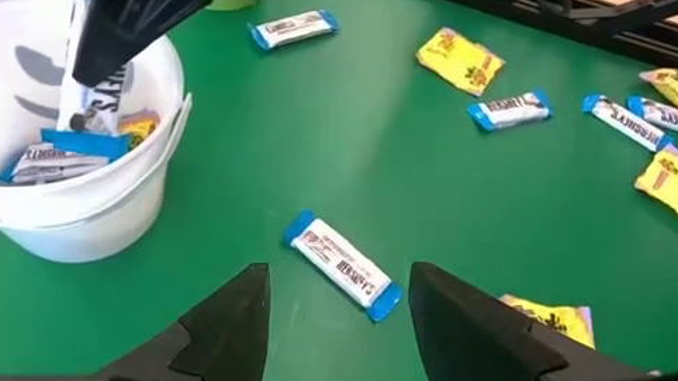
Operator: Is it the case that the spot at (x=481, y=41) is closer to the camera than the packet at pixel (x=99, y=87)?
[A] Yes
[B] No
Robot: [B]
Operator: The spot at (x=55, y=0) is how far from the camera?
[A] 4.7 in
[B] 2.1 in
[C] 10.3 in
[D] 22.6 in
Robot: [C]
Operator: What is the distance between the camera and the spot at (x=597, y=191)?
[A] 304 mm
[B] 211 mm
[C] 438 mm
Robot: [C]
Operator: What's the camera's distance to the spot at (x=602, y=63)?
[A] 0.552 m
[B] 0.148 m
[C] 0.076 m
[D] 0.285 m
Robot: [A]
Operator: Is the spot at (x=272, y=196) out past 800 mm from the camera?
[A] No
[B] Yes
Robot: [A]
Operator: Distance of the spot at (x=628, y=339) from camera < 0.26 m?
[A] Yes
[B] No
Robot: [B]
